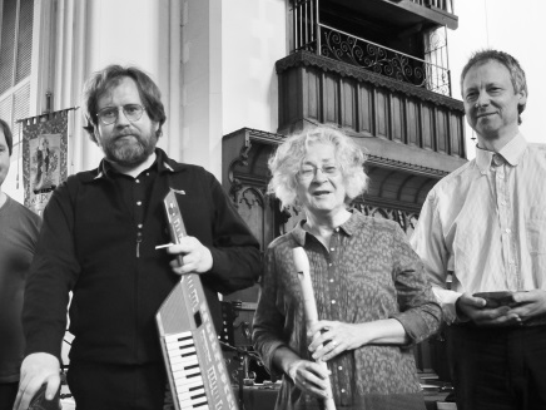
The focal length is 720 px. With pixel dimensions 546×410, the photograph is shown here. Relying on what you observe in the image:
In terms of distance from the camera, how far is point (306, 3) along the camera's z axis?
718 centimetres

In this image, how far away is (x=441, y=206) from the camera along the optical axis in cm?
239

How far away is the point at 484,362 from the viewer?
202 cm

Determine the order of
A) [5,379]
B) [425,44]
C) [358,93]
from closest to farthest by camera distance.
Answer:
[5,379] → [358,93] → [425,44]

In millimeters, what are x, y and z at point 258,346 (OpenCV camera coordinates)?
(-42, 407, 2057)

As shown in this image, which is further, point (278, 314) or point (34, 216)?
point (34, 216)

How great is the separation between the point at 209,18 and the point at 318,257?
5062 millimetres

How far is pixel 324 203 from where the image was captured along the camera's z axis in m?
1.97

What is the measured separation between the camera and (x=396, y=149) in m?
7.55

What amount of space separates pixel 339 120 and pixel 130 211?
5.32 metres

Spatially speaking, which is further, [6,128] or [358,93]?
[358,93]

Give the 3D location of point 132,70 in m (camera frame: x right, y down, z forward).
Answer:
(-0.39, -0.37, 1.98)

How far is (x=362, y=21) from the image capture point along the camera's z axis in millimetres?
8284

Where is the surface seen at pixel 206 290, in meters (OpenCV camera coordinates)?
(-0.18, 0.23, 1.89)

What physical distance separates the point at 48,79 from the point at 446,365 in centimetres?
451

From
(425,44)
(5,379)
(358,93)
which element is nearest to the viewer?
(5,379)

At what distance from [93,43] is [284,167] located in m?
4.61

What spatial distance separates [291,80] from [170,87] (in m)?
1.15

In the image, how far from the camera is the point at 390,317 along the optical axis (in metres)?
1.92

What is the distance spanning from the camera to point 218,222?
2007mm

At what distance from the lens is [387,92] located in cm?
758

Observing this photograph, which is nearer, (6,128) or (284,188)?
(284,188)

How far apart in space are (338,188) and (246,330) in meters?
3.23
